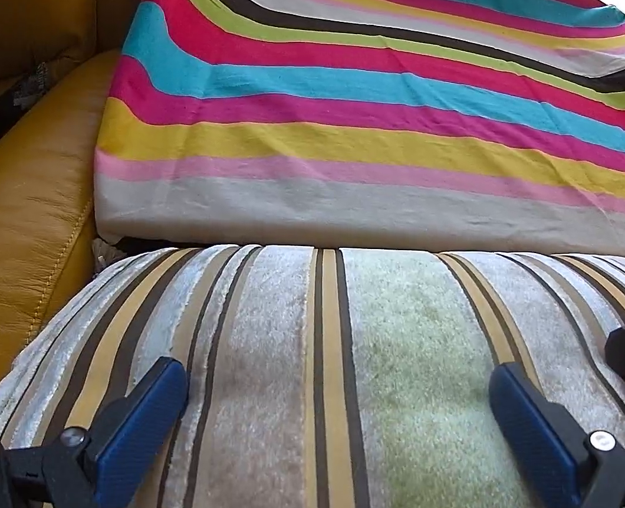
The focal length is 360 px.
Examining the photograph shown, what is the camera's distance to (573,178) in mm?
289

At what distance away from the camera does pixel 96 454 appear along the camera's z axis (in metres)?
0.063

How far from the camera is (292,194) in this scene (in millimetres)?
260

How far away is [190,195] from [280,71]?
186 millimetres

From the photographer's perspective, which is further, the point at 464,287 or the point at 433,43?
the point at 433,43

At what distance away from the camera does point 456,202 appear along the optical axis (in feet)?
0.861

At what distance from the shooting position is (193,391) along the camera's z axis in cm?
11.2

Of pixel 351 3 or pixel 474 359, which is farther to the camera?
pixel 351 3

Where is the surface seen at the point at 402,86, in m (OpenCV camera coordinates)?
(0.092, -0.176, 0.346)

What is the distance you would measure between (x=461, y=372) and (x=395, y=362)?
24mm

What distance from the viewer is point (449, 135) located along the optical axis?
0.305m

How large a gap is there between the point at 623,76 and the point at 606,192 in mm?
364

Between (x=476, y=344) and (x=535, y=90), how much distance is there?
0.427 m

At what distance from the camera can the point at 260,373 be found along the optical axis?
0.386 ft

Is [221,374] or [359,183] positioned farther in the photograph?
[359,183]

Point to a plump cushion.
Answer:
[334, 420]

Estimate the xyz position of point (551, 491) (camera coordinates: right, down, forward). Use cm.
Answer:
(5.6, 5.7, 5.9)

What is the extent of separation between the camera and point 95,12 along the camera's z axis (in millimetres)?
323
